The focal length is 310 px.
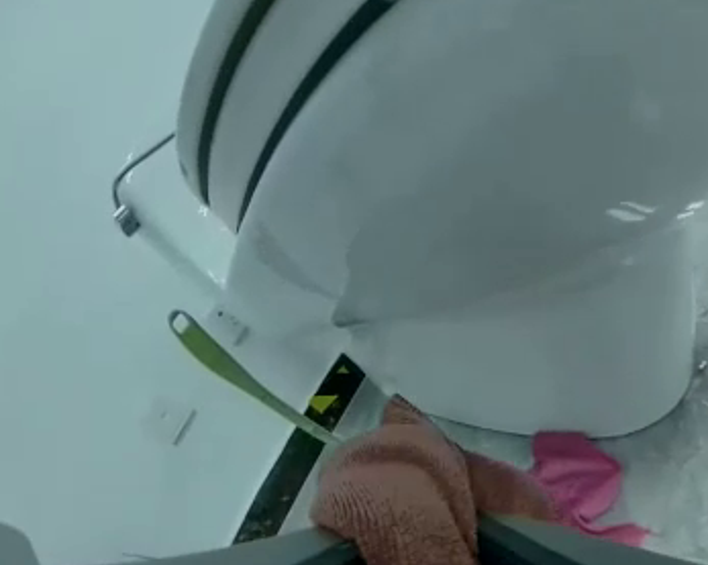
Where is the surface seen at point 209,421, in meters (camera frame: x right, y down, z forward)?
(-0.331, 0.282, 0.635)

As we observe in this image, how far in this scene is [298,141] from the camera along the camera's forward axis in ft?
0.418

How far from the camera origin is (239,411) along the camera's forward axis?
0.668 meters

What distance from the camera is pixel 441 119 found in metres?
0.097

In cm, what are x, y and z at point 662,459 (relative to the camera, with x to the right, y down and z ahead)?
(30.4, 16.7, 17.3)

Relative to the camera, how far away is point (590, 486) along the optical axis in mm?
204

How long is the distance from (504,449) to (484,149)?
1.300ft

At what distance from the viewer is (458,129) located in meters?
0.097

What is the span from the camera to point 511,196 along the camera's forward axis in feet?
0.356

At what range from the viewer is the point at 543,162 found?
0.093 metres

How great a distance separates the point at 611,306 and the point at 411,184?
175 millimetres

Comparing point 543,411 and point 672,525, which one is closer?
point 672,525

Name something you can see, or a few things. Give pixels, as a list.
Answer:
- rust-brown cloth (415, 543)

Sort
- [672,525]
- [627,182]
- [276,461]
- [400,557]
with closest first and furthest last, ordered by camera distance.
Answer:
1. [400,557]
2. [627,182]
3. [672,525]
4. [276,461]

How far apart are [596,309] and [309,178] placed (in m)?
0.205

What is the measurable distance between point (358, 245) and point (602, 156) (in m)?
0.119

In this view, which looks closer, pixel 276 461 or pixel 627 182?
pixel 627 182

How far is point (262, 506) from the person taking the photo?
615mm
